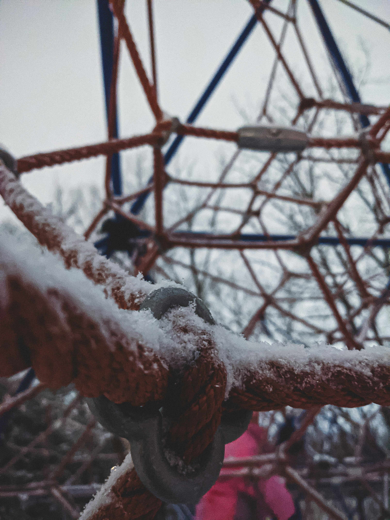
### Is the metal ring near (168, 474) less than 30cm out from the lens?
yep

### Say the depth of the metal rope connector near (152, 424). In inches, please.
6.4in

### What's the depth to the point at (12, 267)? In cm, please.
13.0cm

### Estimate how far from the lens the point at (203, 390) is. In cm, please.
16.4cm

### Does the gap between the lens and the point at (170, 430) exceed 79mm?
yep

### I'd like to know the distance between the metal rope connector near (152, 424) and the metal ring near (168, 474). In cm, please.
1.8cm

